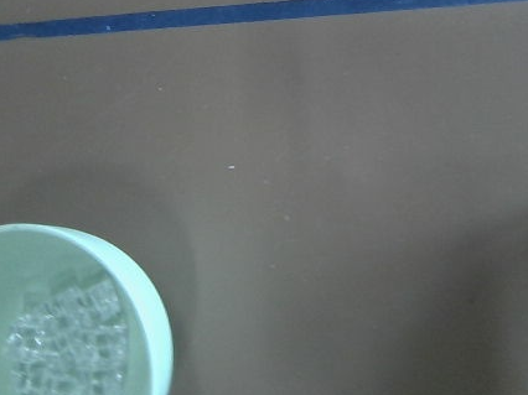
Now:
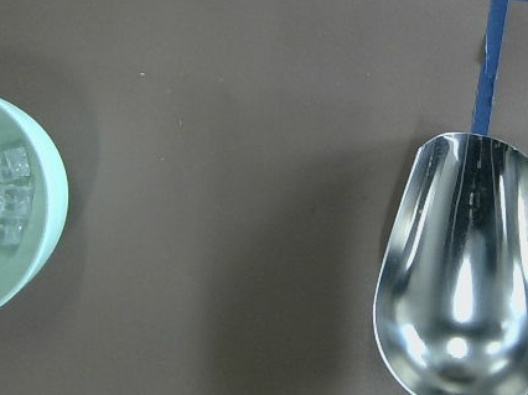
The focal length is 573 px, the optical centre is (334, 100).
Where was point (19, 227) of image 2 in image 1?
[118, 376]
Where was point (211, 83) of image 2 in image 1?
[315, 163]
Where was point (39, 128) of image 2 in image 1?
[121, 255]
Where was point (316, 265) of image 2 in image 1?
[492, 373]
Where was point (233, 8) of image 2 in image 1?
[325, 68]
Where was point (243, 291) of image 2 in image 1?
out of view
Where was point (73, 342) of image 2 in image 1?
out of view
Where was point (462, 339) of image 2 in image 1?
out of view
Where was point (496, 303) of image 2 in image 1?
out of view
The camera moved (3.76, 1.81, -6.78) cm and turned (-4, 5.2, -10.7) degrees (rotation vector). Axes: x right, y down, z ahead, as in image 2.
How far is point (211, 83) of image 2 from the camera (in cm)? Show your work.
In image 1: (315, 163)
Lens distortion: small
Without the rotation = (315, 163) rotated by (4, -5.2, 10.7) degrees = (255, 114)
Disparity in x = 255 - 211 = 44 px
Pixels from centre = 255 - 334 = -79 px
Depth = (focal length * move right - pixels from centre * move ahead) / disparity = (573 * 3.76 - (-79) * (-6.78)) / 44 = (2154.48 - 535.62) / 44 = 1618.86 / 44 = 36.8 cm
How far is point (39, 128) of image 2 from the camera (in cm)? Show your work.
In image 1: (121, 255)
Lens distortion: small
Without the rotation = (121, 255) rotated by (4, -5.2, 10.7) degrees = (41, 170)
Disparity in y = 170 - 128 = 42 px
Pixels from centre = 170 - 100 = 70 px
Depth = (focal length * move down - pixels from centre * move ahead) / disparity = (573 * 1.81 - 70 * (-6.78)) / 42 = (1037.13 - (-474.6)) / 42 = 1511.73 / 42 = 36.0 cm
